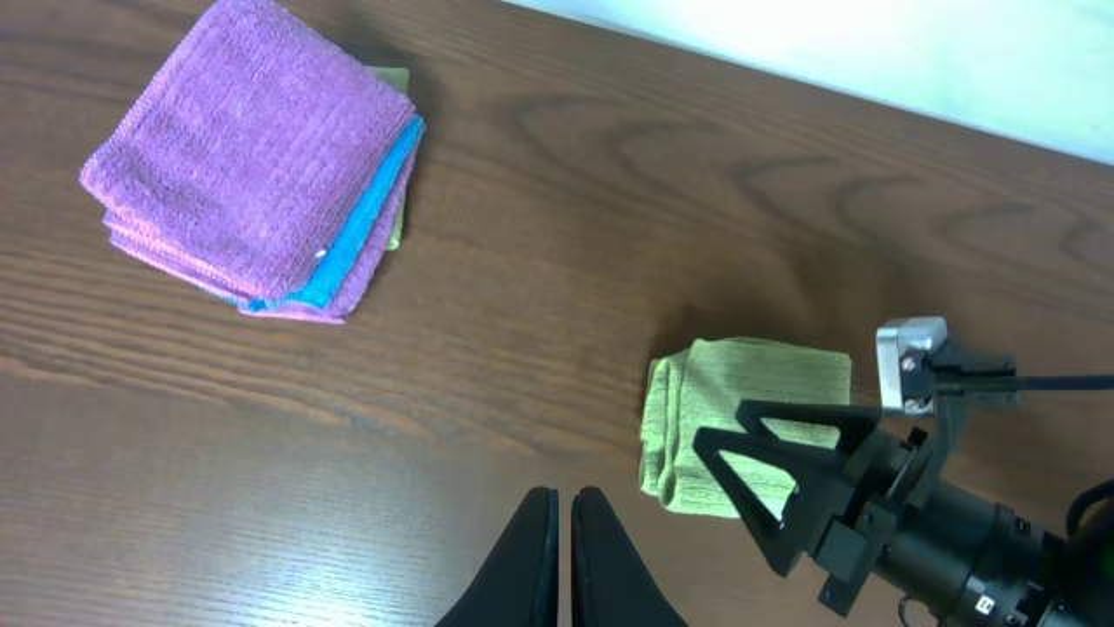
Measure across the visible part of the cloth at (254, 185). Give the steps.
Real size ≈ 15.1 cm
Edge pixels: (188, 280), (347, 55)
Size in pixels = sqrt((347 - 188)^2 + (280 - 55)^2) = 276 px
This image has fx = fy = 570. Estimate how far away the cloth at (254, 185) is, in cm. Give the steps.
Depth = focal length * real size / size in pixels = 570 * 15.1 / 276 = 31.2 cm
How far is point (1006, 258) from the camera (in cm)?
50.7
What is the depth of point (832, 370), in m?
0.404
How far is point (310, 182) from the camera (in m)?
0.303
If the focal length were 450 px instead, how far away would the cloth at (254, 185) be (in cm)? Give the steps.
Depth = focal length * real size / size in pixels = 450 * 15.1 / 276 = 24.6 cm
